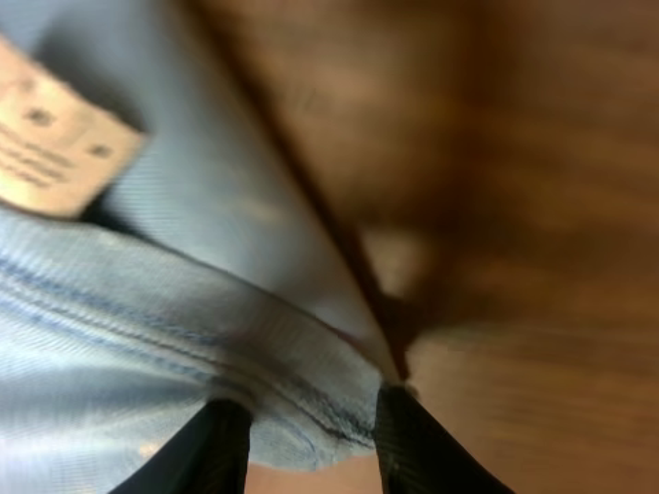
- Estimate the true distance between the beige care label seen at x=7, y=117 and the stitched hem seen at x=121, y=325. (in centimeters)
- 5 cm.
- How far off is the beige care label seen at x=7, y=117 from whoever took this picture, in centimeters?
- 8 cm.
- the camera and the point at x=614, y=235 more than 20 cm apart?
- No.
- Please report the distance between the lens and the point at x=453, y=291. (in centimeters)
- 10 cm.
